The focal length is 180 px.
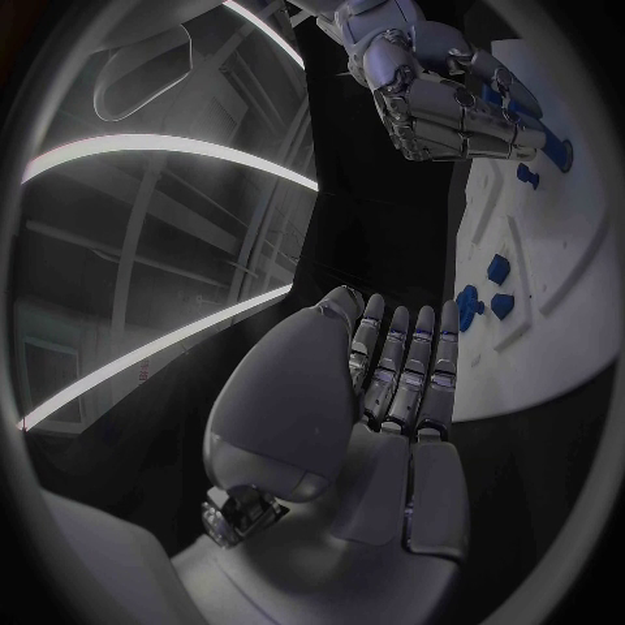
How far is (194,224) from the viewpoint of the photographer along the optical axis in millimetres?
1828

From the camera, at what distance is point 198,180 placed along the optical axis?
1777mm
